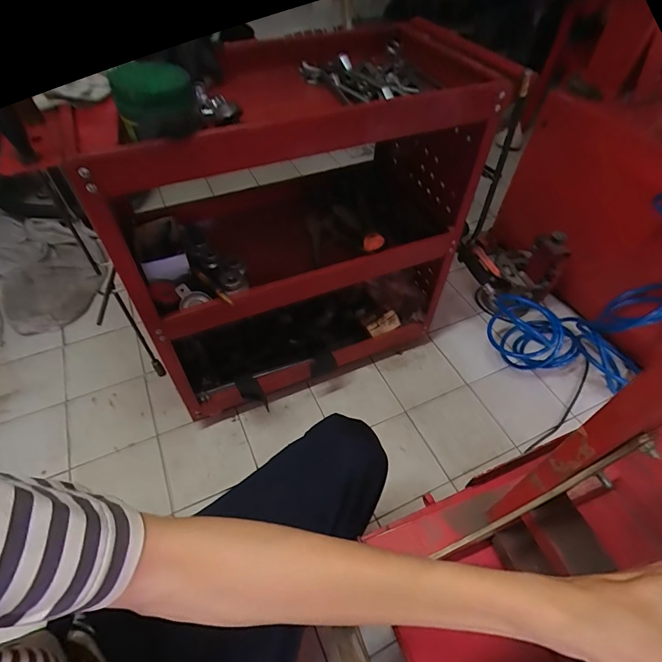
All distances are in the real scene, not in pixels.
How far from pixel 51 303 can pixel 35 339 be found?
0.160 metres

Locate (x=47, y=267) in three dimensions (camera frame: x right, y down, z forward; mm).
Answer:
(-1016, -226, 1435)

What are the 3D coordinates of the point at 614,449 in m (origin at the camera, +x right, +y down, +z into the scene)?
(0.176, 0.074, 0.247)

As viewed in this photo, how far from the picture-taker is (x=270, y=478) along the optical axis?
1.678 ft

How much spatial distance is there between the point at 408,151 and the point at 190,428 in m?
0.896

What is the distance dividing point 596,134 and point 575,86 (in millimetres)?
193

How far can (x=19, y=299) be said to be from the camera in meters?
1.313

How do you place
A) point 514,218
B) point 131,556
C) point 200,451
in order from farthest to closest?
point 514,218 > point 200,451 > point 131,556

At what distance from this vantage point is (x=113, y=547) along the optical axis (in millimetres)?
241

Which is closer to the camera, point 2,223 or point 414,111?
point 414,111

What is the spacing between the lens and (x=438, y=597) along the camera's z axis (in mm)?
237

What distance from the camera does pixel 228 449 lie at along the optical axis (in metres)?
1.014

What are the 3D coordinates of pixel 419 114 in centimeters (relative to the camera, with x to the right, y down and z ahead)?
(14.1, -34.5, 63.4)

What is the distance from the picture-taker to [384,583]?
24.4 centimetres

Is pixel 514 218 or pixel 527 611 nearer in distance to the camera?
pixel 527 611

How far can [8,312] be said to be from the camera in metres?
1.277

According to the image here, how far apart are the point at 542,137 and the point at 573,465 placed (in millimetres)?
1312

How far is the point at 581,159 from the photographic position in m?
1.295

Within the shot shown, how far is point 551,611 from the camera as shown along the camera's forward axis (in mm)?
217

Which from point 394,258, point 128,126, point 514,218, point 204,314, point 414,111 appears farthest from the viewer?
point 514,218

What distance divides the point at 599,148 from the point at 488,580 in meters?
1.463

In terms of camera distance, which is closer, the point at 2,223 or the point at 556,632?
the point at 556,632

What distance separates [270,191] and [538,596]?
3.253 feet
